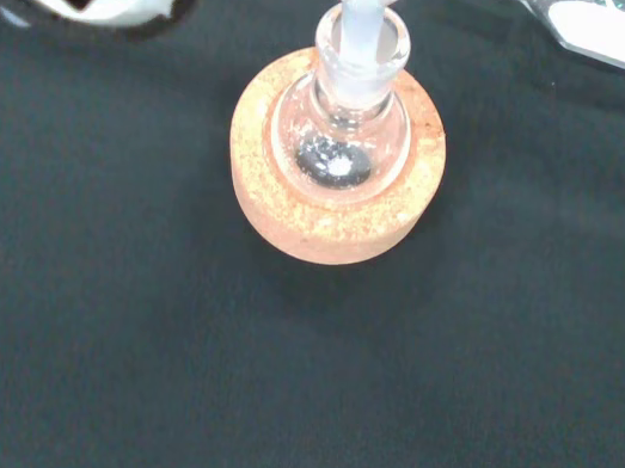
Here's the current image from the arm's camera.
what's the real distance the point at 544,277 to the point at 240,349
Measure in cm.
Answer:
12.3 centimetres
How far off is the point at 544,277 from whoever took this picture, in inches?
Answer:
11.4 inches
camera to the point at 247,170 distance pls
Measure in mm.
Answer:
262 millimetres
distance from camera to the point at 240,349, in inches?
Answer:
10.6 inches
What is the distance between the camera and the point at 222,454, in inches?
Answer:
10.1 inches
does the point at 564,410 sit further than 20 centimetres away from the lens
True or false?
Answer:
true
